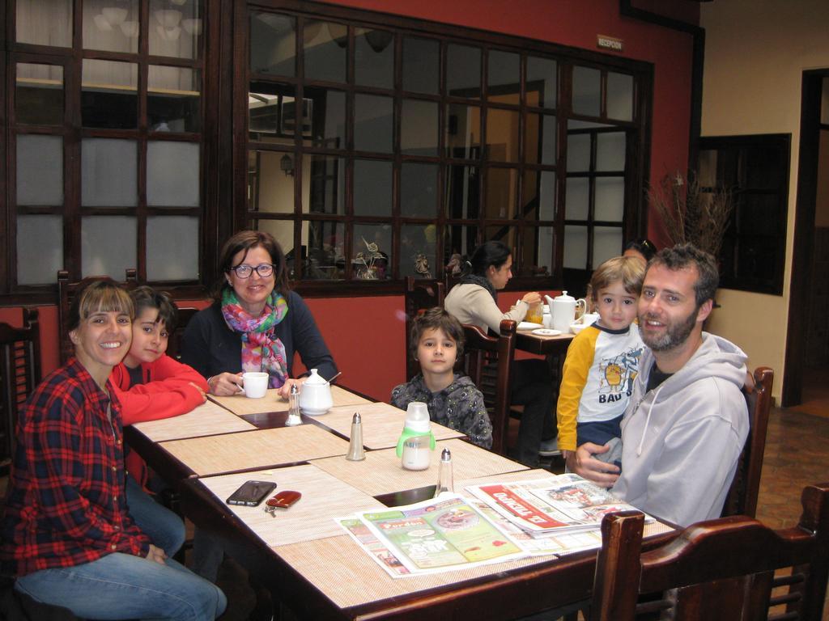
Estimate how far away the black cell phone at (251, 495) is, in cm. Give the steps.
Edges: (226, 503), (276, 483)
Actual size across the line of sight ≈ 11.3 cm
Size in the image = √((276 - 226)² + (503 - 483)²) = 54 px
Focal length ≈ 840 px
Distance from the camera = focal length × actual size / size in the image = 840 × 11.3 / 54 = 175.8 cm
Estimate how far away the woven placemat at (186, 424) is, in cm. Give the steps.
Edges: (132, 425), (256, 428)
Actual size across the line of sight ≈ 35.2 cm
Size in the image = √((256 - 132)² + (428 - 425)²) = 124 px
Distance from the camera = focal length × actual size / size in the image = 840 × 35.2 / 124 = 238.5 cm
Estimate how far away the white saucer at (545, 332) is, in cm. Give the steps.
Edges: (532, 330), (561, 333)
Actual size across the line of sight ≈ 15.0 cm
Size in the image = √((561 - 532)² + (333 - 330)²) = 29 px
Distance from the camera = focal length × actual size / size in the image = 840 × 15.0 / 29 = 434.5 cm
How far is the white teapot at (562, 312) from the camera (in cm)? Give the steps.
Edges: (564, 290), (564, 333)
Actual size across the line of sight ≈ 22.5 cm
Size in the image = 333 - 290 = 43 px
Distance from the camera = focal length × actual size / size in the image = 840 × 22.5 / 43 = 439.5 cm
